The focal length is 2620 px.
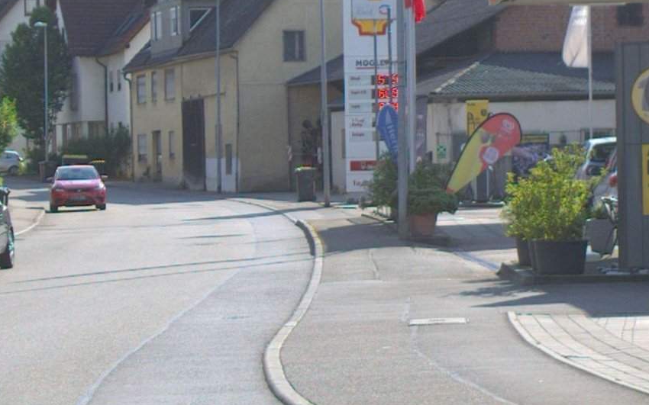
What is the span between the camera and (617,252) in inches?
1248

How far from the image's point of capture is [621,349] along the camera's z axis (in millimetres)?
19007

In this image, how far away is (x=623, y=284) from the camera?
90.0 feet

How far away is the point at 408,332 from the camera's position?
2160 centimetres

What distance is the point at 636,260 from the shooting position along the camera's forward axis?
30.2 meters

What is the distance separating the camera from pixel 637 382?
16.0 m

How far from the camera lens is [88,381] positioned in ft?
58.6

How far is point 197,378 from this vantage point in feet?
59.7

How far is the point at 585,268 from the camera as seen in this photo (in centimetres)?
2929
